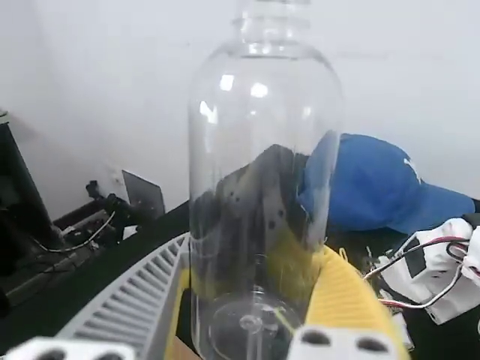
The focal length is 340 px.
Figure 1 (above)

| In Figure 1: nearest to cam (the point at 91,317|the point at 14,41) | the point at 91,317 |
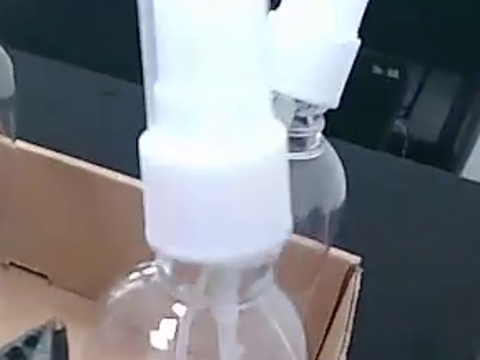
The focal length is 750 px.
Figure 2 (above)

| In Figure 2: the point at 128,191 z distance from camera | 0.8 ft |
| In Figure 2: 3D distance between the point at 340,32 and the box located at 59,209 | 0.4 ft |
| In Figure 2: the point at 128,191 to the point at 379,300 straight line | 0.4 ft |
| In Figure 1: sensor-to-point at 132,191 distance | 4.5 ft |
